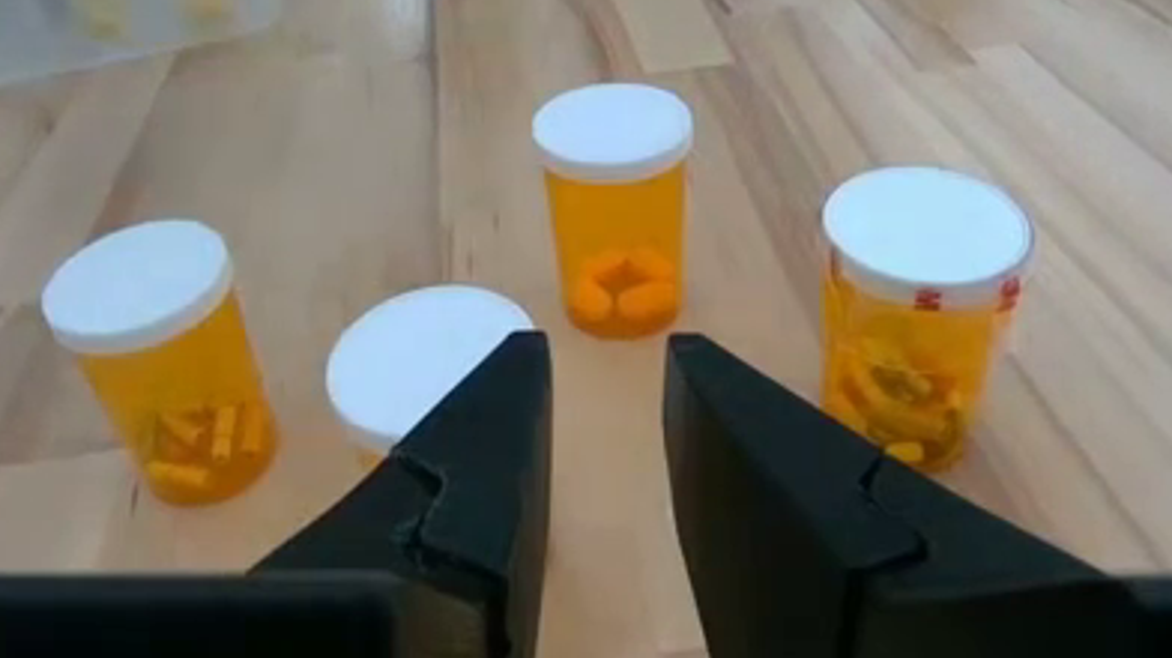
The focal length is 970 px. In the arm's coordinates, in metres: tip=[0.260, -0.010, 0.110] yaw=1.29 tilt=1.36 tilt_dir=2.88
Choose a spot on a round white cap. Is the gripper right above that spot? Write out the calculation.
Round white cap: at (608, 127)
Spot straight below the gripper: below the image
Offset right in the image ≈ 0.008 m
Offset up in the image ≈ 0.159 m
Image right, in the arm's axes = (cos(yaw), sin(yaw)) = (cos(1.29), sin(1.29)) = (0.277, 0.961)
Image up, in the arm's axes = (-sin(yaw), cos(yaw)) = (-0.961, 0.277)
Move = offset right * image right + offset up * image up = 0.008 * (0.277, 0.961) + 0.159 * (-0.961, 0.277) = (-0.151, 0.052) m
Goal = tip + move = (0.260, -0.010) + (-0.151, 0.052) = (0.109, 0.042) m
Length of the move = sqrt((-0.151)^2 + 0.052^2) = 0.160 m
Lined up (within 0.02 m)? 0.160 >= 0.02, so no
